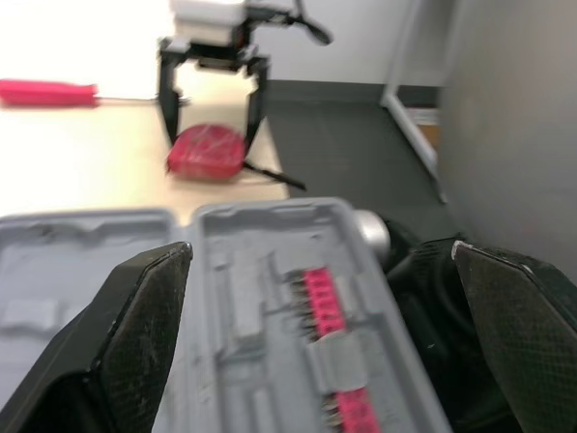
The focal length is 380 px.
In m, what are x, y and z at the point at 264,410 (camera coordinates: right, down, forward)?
(-0.012, 0.098, 0.191)

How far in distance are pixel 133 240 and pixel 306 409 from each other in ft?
0.506

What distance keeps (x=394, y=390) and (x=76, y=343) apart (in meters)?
0.193

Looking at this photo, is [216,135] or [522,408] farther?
[216,135]

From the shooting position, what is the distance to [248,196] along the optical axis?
30.9 centimetres

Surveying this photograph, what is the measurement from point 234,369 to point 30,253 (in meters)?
0.150

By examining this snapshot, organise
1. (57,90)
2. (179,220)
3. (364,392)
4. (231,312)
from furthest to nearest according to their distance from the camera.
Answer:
(57,90), (179,220), (231,312), (364,392)

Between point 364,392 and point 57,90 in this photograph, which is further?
point 57,90

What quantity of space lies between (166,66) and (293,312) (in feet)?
0.688

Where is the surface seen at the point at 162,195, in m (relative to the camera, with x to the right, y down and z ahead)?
(-0.099, -0.016, 0.301)

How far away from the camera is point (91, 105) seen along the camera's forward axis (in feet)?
1.221

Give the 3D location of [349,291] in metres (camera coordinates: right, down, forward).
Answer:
(0.039, 0.048, 0.240)

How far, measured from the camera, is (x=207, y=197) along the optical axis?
30.4cm

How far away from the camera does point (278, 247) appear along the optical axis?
10.23 inches

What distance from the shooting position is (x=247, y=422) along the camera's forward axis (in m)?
0.187

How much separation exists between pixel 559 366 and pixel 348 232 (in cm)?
20.6

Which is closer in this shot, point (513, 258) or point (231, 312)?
point (513, 258)

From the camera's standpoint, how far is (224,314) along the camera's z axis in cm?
22.0

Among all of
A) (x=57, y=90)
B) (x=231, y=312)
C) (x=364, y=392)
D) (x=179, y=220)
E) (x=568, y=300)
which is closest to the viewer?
(x=568, y=300)

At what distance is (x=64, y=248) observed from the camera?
24.5 centimetres

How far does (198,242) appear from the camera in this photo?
0.249m

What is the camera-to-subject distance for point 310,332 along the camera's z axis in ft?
0.725

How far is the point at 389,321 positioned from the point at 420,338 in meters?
0.055
